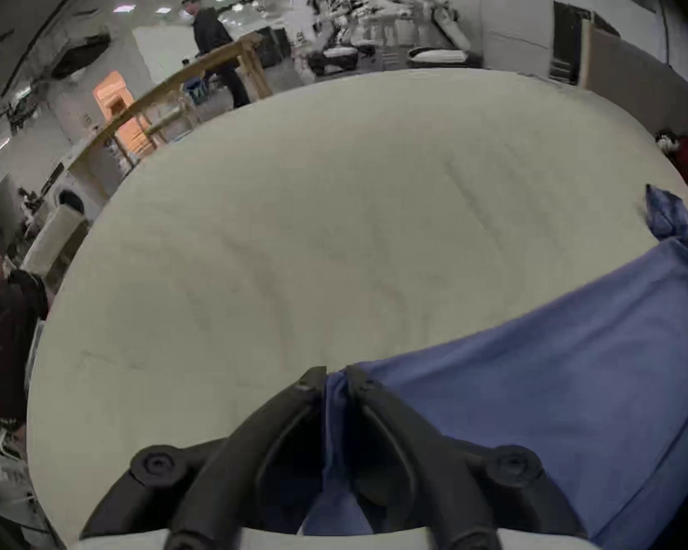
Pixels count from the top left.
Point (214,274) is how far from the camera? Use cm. 22.1 cm.
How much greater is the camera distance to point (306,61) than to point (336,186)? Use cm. 212.3 cm.
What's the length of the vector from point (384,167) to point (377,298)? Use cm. 17.1 cm.
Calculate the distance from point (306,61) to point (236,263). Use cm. 365.6 cm.
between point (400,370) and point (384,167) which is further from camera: Point (384,167).
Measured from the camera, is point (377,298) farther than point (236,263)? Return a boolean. False
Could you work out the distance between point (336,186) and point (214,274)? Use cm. 16.4 cm.
